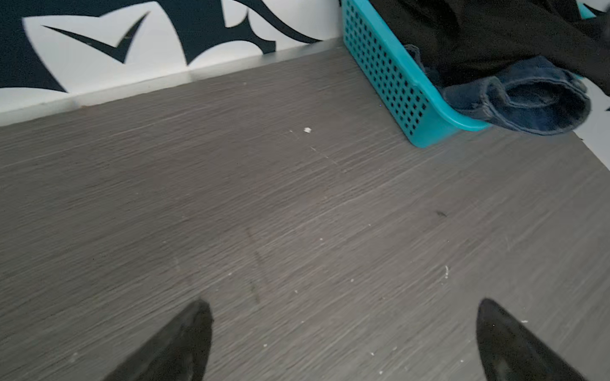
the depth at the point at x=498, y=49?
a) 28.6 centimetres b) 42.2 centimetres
a) 28.6 centimetres
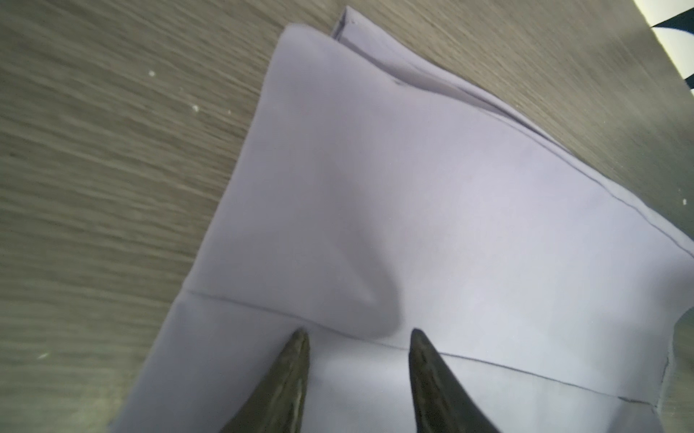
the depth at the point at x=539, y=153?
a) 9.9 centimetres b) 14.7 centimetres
b) 14.7 centimetres
